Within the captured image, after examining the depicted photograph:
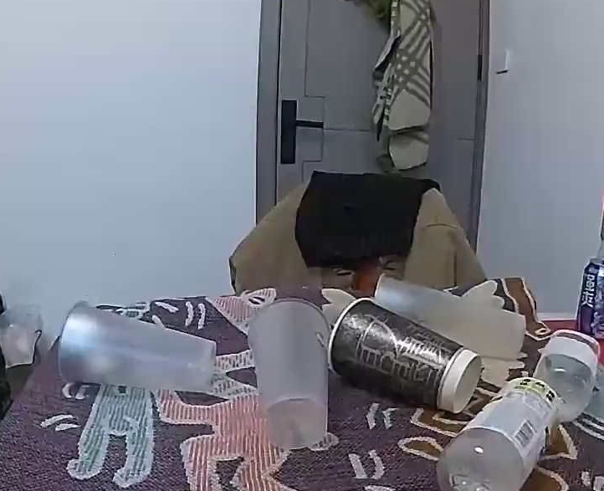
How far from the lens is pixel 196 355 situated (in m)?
0.495

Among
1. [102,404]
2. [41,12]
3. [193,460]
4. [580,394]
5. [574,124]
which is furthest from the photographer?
[41,12]

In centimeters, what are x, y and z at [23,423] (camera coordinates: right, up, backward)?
(-25.6, -14.6, -39.5)

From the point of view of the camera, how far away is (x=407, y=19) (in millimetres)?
1740

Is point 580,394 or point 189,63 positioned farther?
point 189,63

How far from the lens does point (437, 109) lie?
1.961 metres

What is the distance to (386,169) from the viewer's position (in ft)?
6.265

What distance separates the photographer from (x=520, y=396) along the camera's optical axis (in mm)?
372

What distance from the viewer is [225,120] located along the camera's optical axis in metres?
1.858

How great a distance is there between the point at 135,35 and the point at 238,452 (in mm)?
1749

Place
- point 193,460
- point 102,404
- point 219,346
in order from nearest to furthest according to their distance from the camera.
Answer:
1. point 193,460
2. point 102,404
3. point 219,346

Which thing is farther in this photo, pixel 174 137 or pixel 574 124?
pixel 174 137

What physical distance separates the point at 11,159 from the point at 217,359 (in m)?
1.609

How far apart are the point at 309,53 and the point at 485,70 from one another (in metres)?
0.724

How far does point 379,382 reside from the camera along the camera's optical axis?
19.14 inches

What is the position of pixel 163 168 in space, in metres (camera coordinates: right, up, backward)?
(-0.510, 0.298, -1.858)

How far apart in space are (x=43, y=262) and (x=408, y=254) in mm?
1420

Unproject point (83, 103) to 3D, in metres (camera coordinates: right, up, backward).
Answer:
(-0.808, 0.559, -1.755)

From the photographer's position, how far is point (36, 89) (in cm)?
170.6

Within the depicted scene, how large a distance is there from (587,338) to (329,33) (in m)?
1.642

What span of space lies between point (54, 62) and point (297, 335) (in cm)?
172.6

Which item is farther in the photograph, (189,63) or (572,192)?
(189,63)

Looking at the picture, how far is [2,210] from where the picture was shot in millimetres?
1766
